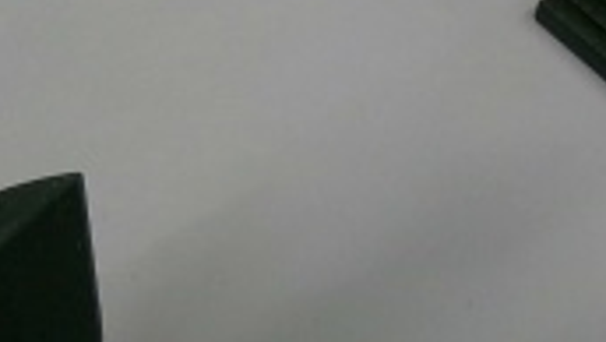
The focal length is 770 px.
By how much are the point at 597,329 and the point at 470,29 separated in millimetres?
74

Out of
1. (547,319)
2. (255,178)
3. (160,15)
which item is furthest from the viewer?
(160,15)

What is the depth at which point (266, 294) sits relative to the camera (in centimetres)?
14.7

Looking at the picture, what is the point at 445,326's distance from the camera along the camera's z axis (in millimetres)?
140

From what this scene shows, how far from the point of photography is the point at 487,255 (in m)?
0.146

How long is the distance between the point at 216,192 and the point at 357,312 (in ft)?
0.126

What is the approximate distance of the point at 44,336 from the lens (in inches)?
3.10

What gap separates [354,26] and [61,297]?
0.367ft

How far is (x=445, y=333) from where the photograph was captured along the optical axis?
0.139 meters

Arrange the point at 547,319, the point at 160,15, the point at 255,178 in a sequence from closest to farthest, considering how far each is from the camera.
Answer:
1. the point at 547,319
2. the point at 255,178
3. the point at 160,15

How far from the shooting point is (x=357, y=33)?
175 mm

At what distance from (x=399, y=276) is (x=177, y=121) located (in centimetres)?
5.9

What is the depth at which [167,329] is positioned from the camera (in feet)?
0.478

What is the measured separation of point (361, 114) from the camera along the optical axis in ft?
0.539

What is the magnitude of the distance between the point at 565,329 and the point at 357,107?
0.063m

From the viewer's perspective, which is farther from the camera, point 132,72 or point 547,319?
point 132,72

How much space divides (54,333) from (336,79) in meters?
0.101

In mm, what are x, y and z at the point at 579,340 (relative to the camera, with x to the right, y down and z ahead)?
(51, 31, 136)

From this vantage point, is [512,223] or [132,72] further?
[132,72]

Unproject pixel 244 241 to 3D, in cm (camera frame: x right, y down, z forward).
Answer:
(-1.1, 1.4, 15.3)

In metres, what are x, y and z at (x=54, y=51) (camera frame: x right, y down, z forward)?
(-0.056, -0.027, 0.181)

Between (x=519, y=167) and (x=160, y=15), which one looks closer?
(x=519, y=167)

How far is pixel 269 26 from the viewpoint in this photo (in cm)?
17.9
